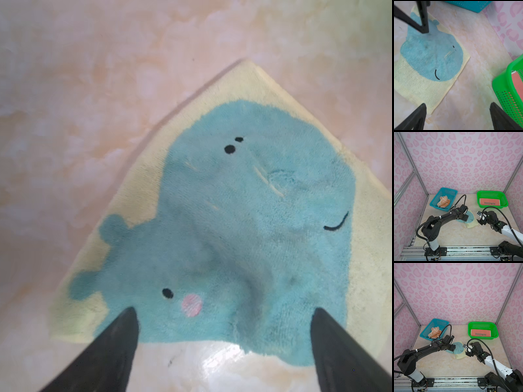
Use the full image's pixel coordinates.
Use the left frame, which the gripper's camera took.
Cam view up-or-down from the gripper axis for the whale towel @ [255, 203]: up
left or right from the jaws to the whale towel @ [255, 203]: right
